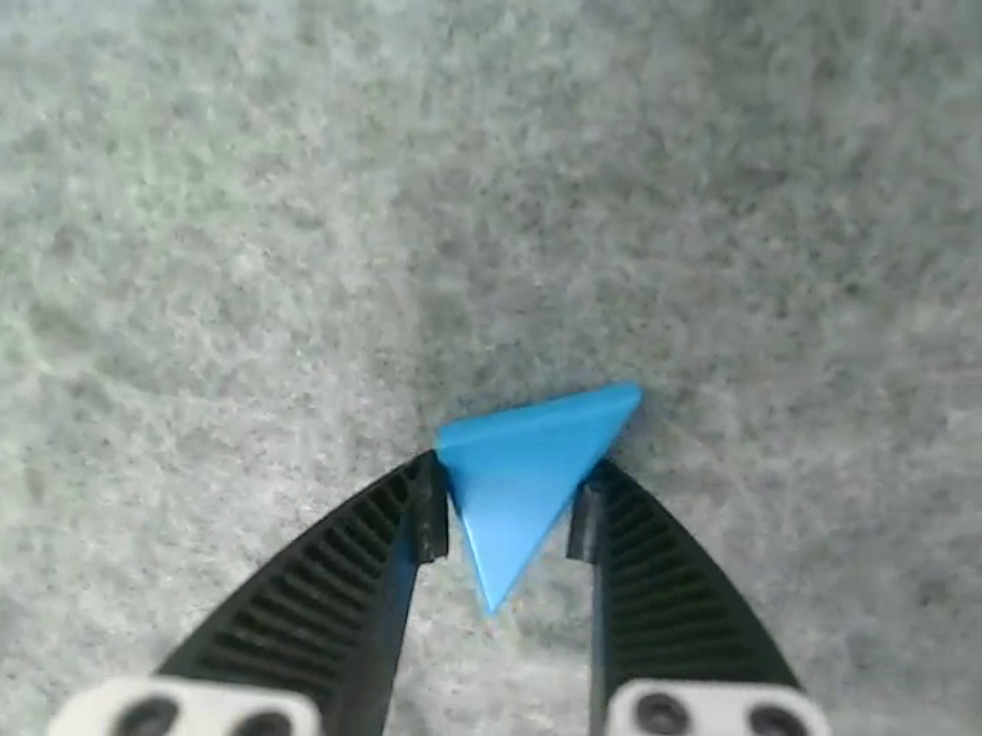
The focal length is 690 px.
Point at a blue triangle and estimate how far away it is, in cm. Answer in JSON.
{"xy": [530, 451], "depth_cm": 11.6}
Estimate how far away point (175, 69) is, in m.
0.107
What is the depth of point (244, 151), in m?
0.109
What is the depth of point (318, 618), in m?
0.090
